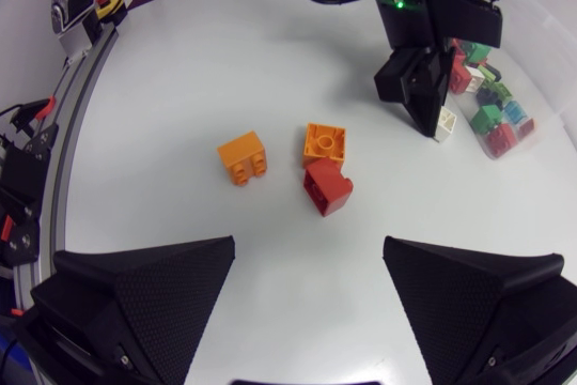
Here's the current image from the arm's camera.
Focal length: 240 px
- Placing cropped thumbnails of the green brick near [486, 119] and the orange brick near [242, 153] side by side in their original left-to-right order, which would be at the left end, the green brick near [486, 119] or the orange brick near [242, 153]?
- The orange brick
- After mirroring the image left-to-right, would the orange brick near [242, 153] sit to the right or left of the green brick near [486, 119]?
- Right
